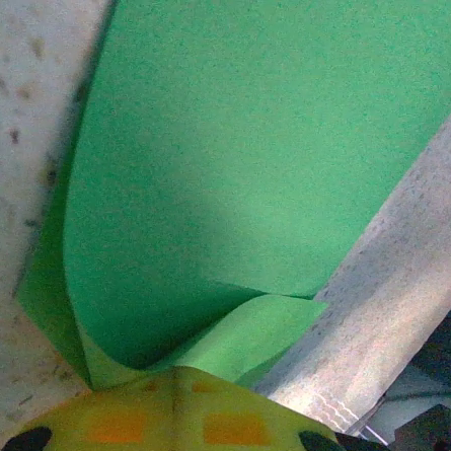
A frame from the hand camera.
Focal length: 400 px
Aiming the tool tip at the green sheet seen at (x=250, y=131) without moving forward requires 1.2 cm right and 6.0 cm up.
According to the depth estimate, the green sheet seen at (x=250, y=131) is 6.4 cm from the camera.
